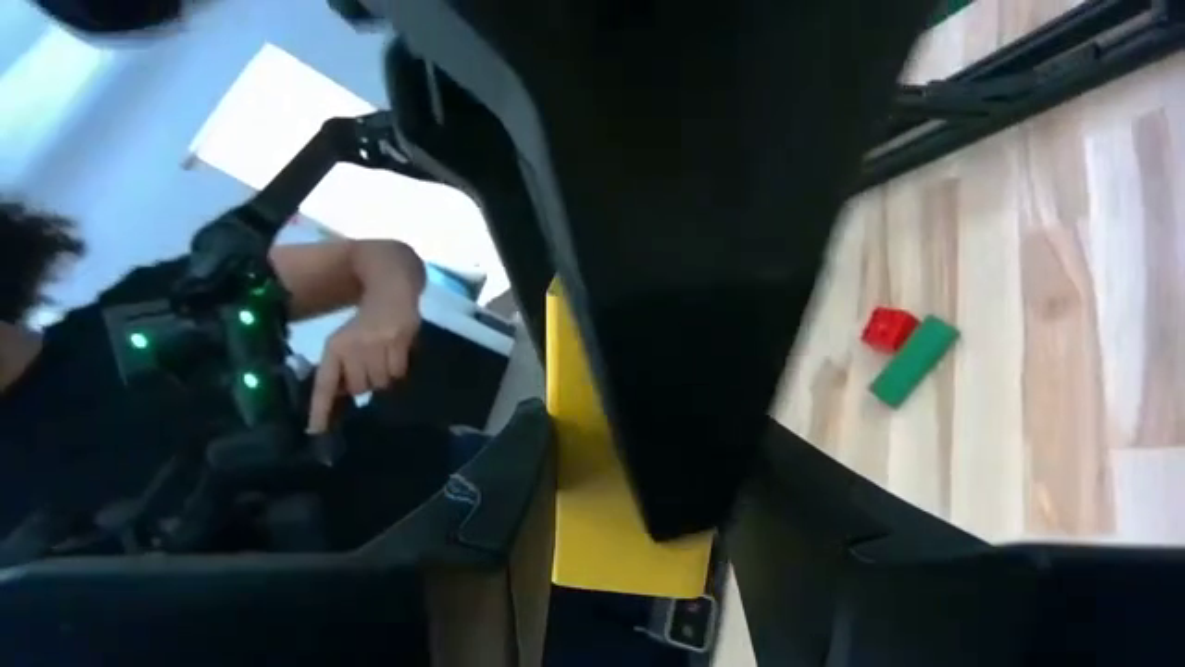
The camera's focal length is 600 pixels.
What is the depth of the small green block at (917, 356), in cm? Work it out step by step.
Physical size ~ 7.4 cm
Edges: (881, 400), (945, 323)
Size in pixels = sqrt((945 - 881)**2 + (400 - 323)**2) = 100 px
Distance = focal length * physical size / size in pixels = 600 * 7.4 / 100 = 44.4 cm
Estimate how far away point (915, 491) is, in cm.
41.8
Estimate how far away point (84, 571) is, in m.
0.035
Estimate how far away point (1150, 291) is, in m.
0.354
